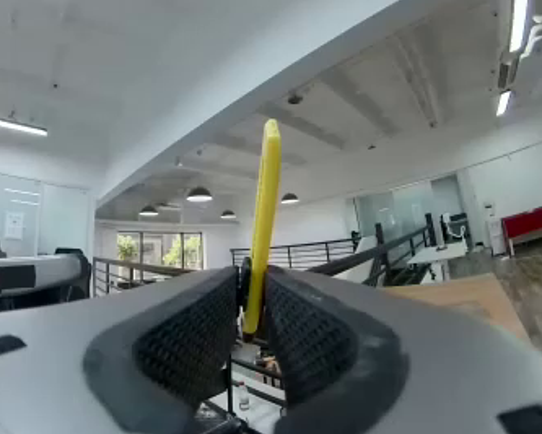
Next: depth of the spot at 352,83 minus depth of the spot at 196,109.
=> 183cm
What's the spatial distance between the spot at 352,83 and the spot at 285,129?
=> 202cm
Compare the depth of the spot at 137,228 and the spot at 285,129; which is closer to the camera?
=> the spot at 285,129
If I drew a straight line from the spot at 227,164 to the spot at 91,41, how long would it be?
=> 491cm
Between the spot at 448,103 and the spot at 196,109, how far is it?
=> 550cm
What is the depth value of the spot at 227,164?
=> 689cm
How far back from the lens is the spot at 448,103?
=> 445cm
